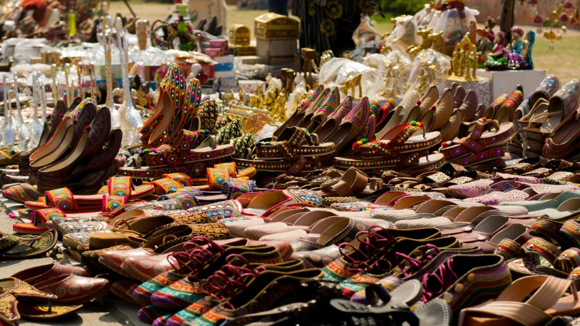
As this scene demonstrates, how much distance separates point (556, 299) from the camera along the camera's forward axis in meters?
2.12

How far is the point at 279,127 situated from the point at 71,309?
2.47 m

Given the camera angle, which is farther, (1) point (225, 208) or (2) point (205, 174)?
(2) point (205, 174)

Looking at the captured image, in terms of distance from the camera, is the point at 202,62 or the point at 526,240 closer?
the point at 526,240

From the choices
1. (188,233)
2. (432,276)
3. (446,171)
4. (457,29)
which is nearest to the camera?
(432,276)

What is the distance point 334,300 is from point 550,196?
1601mm

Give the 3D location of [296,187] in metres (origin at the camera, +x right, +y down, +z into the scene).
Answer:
(0.03, 0.12, 3.72)

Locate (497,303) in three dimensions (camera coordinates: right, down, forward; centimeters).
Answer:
(57, 39, 205)

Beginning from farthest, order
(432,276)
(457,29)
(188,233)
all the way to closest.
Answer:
(457,29)
(188,233)
(432,276)

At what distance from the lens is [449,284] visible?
217 centimetres

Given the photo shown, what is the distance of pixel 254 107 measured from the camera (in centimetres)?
602

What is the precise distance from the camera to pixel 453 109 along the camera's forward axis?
15.0 ft

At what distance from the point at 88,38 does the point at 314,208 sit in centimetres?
1049

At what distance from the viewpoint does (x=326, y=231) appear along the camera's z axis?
2.69 metres

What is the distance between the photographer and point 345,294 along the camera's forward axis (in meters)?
2.22

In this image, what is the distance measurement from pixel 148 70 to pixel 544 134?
14.9 ft

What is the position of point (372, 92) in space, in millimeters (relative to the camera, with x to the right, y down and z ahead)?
(683, -584, 6137)

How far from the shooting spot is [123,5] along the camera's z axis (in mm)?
27781

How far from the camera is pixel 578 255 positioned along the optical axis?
2.43 metres

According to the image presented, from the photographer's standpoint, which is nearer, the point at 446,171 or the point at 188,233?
the point at 188,233

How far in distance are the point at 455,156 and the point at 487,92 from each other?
1.94m

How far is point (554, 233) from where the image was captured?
258 centimetres

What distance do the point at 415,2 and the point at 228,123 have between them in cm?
1813
